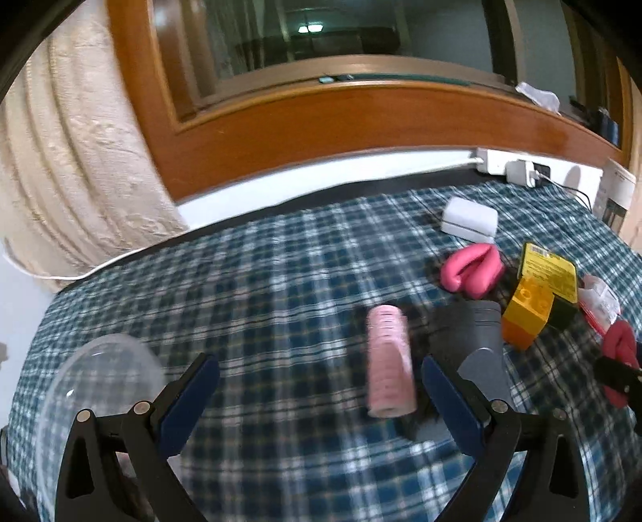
What is the true 3D distance from the point at (309, 441) to the point at (187, 305), in inches? No need to be exact. Answer in a sentence. Answer: As the crow flies, the point at (309, 441) to the point at (187, 305) is 7 inches.
Note to self: check how much farther the point at (522, 203) is from the camera than the point at (341, 396). (Unit: inches) No need to be exact. Answer in a sentence. Answer: Taking the point at (341, 396) as the reference, the point at (522, 203) is farther away by 5 inches.
Please tell me the depth of the point at (348, 252) as seen from the camera. (Unit: inches) No need to be exact. Answer in a sentence. Answer: The point at (348, 252) appears at a camera distance of 10 inches.
Tell me which of the point at (521, 276) and the point at (187, 305) is more distant from the lens. Answer in a sentence. Answer: Given the point at (521, 276) and the point at (187, 305), the farther one from the lens is the point at (187, 305).
Does the camera see the point at (340, 247) at a greater distance than the point at (309, 441)? Answer: yep
